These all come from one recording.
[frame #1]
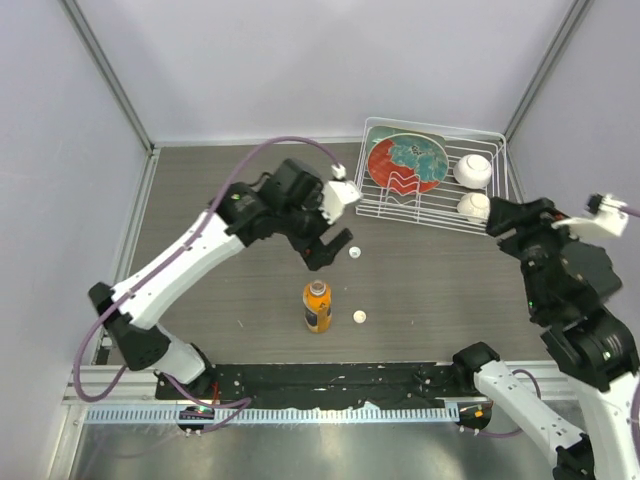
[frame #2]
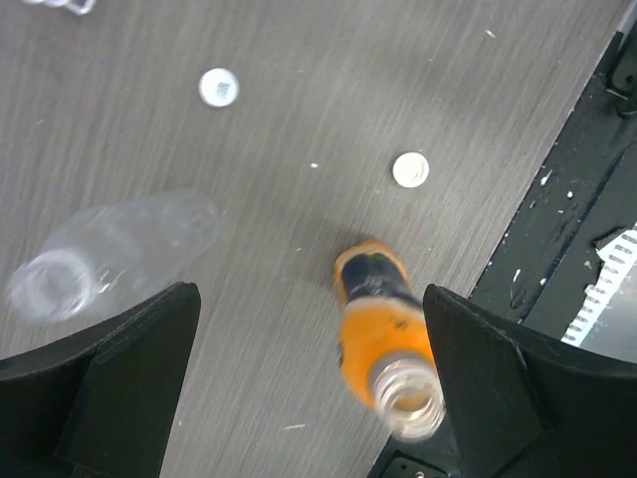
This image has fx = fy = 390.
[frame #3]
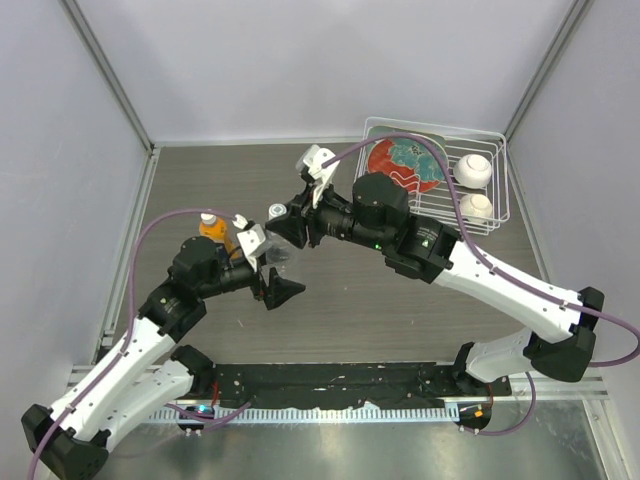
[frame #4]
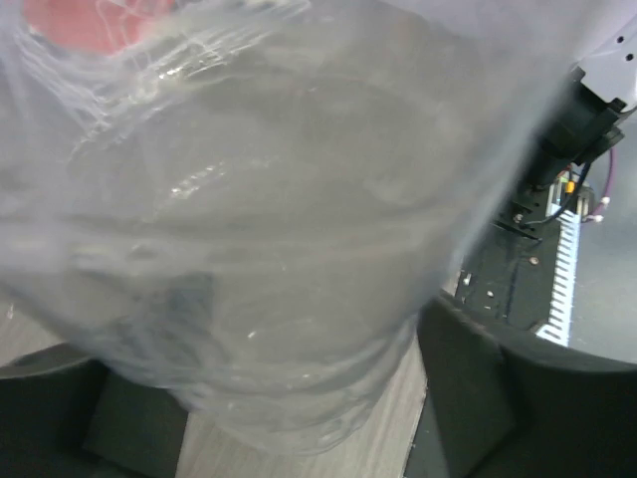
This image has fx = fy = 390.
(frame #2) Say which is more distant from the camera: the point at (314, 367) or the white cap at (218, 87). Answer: point at (314, 367)
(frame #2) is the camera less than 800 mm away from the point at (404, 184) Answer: yep
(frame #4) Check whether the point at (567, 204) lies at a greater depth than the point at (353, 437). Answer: yep
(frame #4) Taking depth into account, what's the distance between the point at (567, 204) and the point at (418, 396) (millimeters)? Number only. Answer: 330
